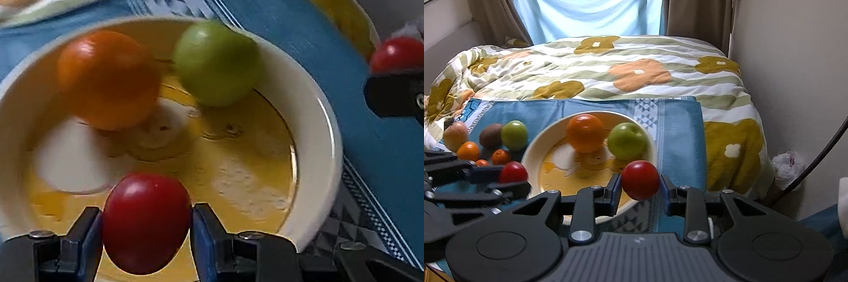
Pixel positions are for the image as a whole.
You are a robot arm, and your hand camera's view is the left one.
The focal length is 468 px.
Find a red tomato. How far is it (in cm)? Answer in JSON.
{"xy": [146, 223], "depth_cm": 13.5}
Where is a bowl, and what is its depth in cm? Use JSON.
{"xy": [319, 117], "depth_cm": 26.0}
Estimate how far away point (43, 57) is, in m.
0.30
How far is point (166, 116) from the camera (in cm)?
29.9
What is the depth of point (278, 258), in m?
0.10
